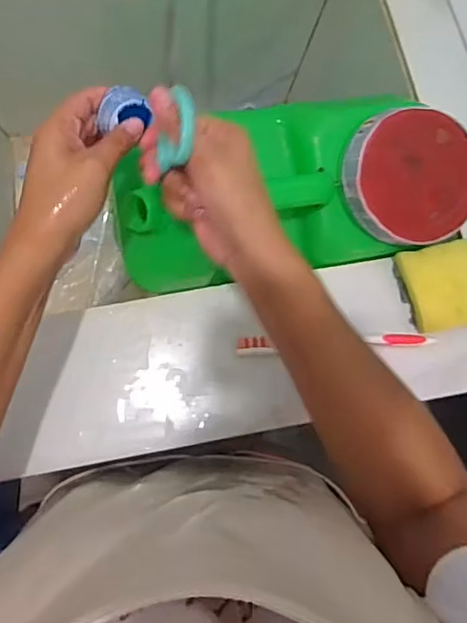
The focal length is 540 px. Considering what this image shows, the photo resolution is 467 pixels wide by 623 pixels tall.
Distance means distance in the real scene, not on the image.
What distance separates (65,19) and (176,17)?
0.15m

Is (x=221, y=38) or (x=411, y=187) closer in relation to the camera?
(x=411, y=187)

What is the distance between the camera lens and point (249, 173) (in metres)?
0.34

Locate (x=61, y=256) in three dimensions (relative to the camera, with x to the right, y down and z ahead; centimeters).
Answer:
(-10.8, -3.9, 33.3)

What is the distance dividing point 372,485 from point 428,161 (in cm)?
25.9

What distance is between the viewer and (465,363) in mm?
520

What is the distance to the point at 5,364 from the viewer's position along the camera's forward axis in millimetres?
344

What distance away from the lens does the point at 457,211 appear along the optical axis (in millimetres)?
475

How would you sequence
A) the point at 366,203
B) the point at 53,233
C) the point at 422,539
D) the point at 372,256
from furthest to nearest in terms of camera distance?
the point at 372,256 → the point at 366,203 → the point at 422,539 → the point at 53,233

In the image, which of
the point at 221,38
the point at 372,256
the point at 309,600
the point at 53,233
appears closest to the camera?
the point at 309,600

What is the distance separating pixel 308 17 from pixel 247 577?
0.73 m

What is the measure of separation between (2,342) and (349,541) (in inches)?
8.99

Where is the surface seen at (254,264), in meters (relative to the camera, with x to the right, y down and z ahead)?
(0.013, -0.034, 0.341)

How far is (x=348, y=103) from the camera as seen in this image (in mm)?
481

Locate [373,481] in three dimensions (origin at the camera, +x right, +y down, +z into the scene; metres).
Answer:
(0.087, 0.098, 0.377)

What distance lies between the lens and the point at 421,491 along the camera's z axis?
365mm

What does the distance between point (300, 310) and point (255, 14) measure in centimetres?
54.8

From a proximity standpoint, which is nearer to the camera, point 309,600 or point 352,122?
point 309,600

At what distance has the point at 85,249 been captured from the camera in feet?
2.83

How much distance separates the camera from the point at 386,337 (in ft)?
1.66

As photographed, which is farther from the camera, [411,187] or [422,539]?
[411,187]

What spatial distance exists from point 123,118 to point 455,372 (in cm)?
37.1

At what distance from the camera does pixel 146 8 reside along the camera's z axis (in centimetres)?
63.6
